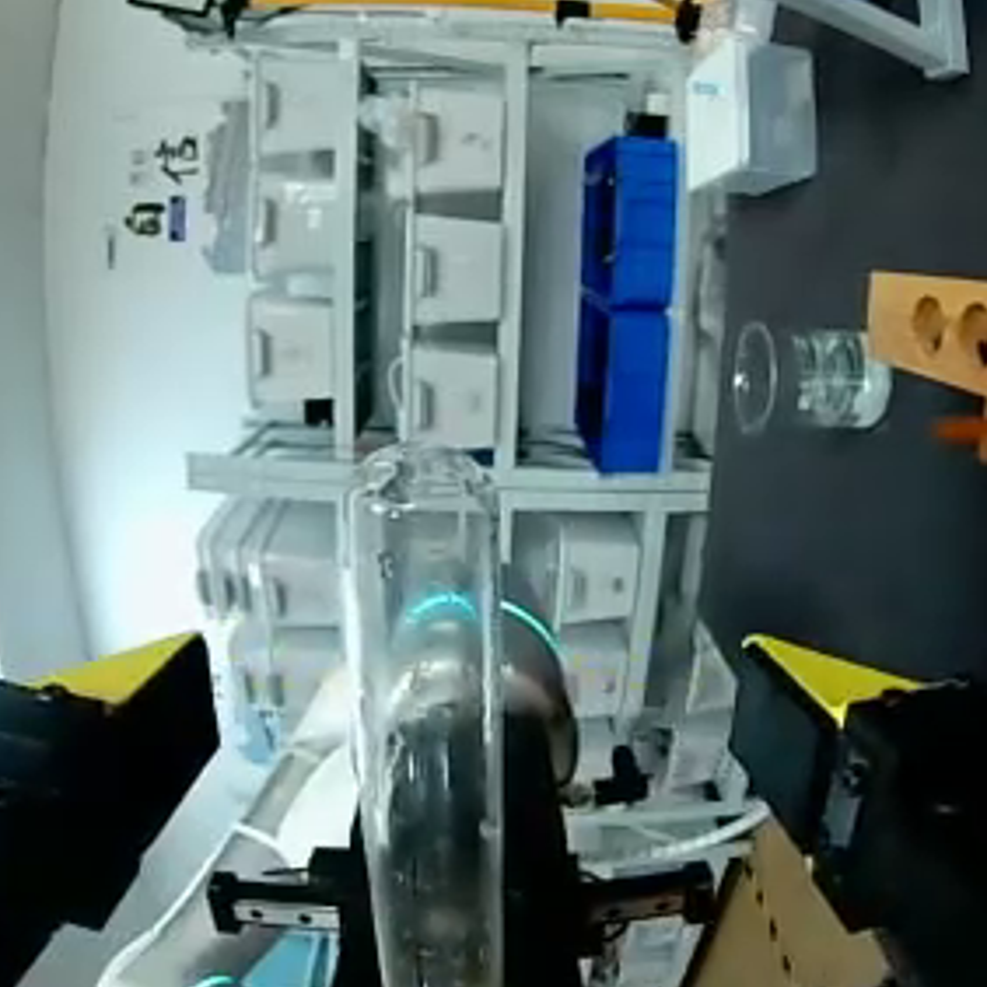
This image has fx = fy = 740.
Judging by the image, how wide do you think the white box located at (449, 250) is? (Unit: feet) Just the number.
0.7
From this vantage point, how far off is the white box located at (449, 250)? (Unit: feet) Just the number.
5.7
